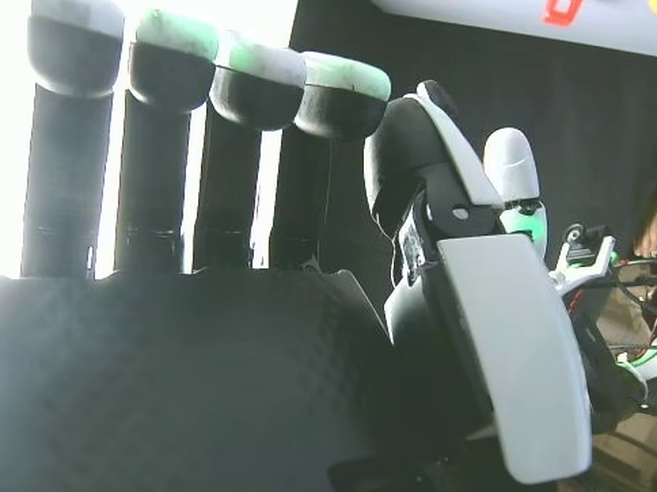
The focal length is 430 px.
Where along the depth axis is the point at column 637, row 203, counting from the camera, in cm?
80.4
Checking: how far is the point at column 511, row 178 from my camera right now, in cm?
33.1
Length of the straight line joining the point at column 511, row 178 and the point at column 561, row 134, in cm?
53.4
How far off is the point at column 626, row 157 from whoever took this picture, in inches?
29.7
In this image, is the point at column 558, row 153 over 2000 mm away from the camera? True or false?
false
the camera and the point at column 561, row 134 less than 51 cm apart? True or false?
false
